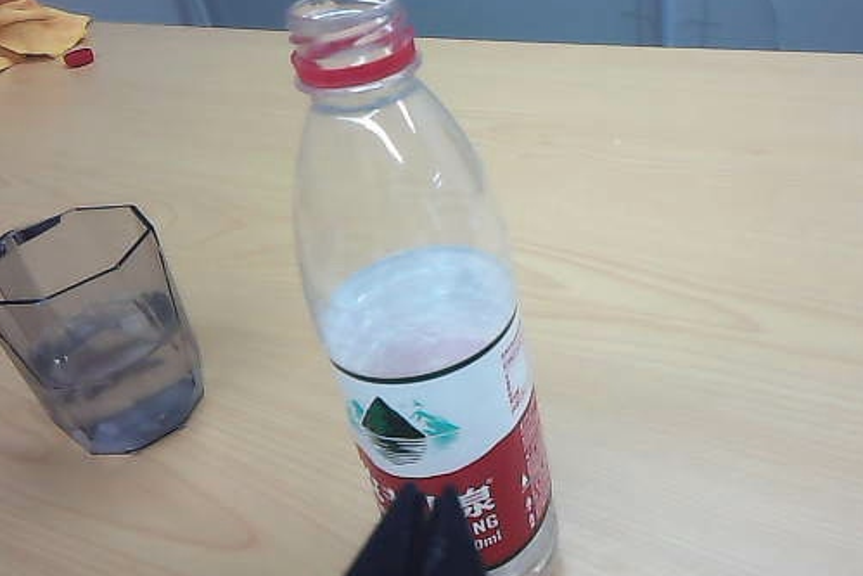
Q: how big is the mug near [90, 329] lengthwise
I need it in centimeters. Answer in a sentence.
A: The longest measurement of the mug near [90, 329] is around 12.1 centimeters.
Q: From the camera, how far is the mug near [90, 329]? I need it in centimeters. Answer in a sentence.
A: In camera coordinates, the mug near [90, 329] has a depth of 34.5 centimeters.
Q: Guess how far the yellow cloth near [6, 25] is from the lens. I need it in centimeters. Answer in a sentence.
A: The estimated depth of the yellow cloth near [6, 25] from the camera is 99.2 centimeters.
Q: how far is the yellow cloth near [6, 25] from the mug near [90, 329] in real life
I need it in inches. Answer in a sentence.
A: Measured in 3D, the distance from the mug near [90, 329] to the yellow cloth near [6, 25] is 32.9 inches.
